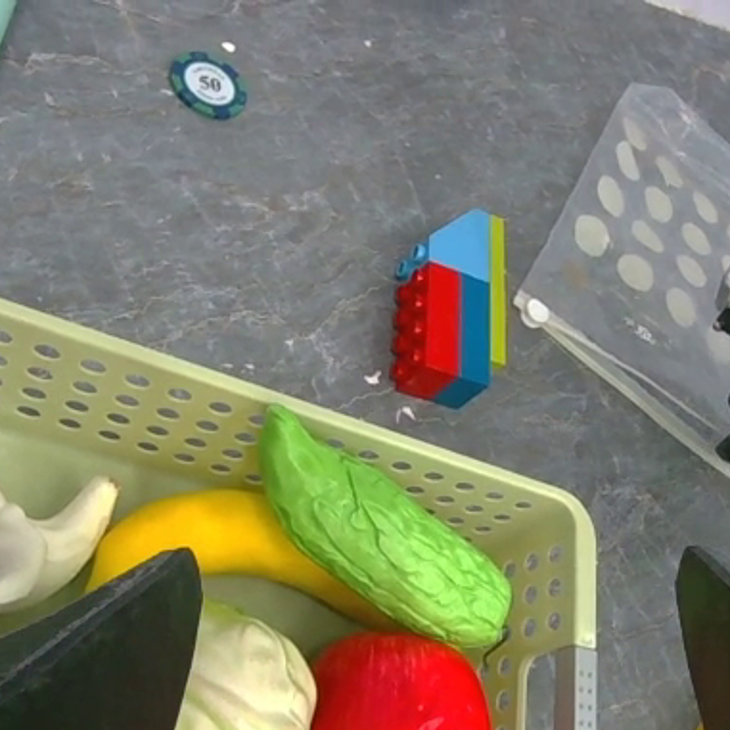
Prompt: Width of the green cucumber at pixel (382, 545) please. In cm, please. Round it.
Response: Close to 4 centimeters.

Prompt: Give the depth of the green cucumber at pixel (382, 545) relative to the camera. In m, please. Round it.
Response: About 0.30 meters from the camera.

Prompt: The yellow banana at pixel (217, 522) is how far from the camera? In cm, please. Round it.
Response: It's roughly 32 centimeters from the lens.

